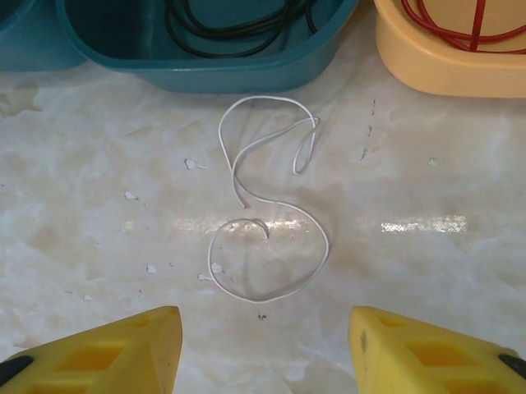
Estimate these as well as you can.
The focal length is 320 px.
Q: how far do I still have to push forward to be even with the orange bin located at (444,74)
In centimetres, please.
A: 9.6 cm in the pointing direction.
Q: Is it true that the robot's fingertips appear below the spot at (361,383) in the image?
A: No.
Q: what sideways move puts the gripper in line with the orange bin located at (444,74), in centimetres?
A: Roughly 8.7 cm to the right for the orange bin located at (444,74).
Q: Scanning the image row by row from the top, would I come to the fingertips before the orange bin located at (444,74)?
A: No.
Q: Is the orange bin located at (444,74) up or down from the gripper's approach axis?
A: For pointing at the orange bin located at (444,74), the required vertical shift in the end effector's frame is up.
